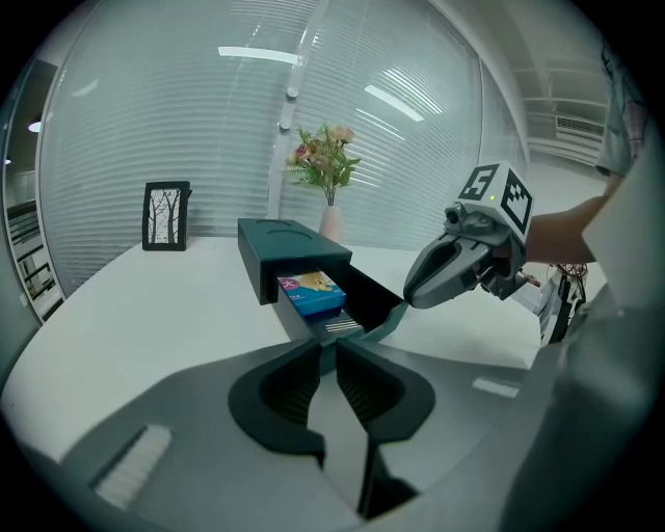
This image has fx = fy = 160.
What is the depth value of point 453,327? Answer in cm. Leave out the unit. 22.6
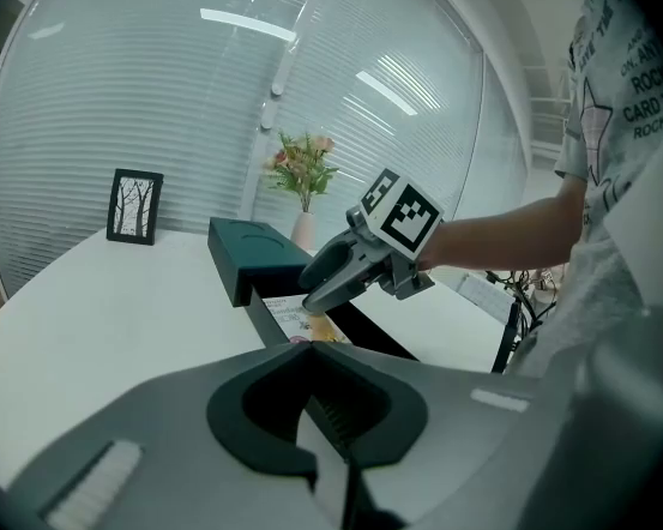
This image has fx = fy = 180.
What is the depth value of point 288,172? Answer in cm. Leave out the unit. 38.1
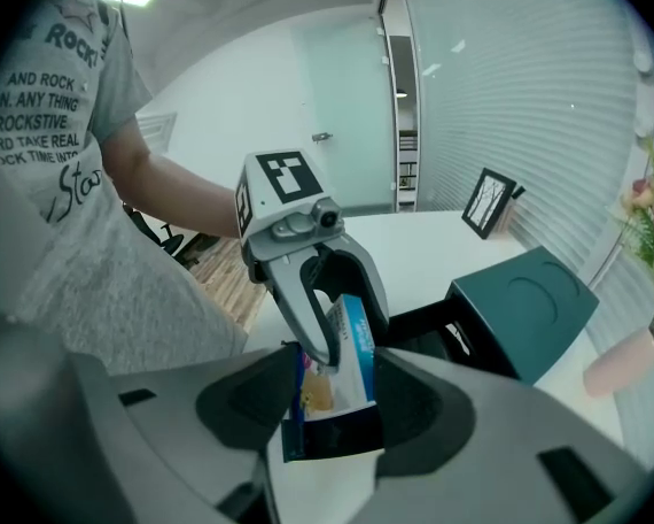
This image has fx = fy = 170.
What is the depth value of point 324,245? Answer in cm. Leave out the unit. 17.3
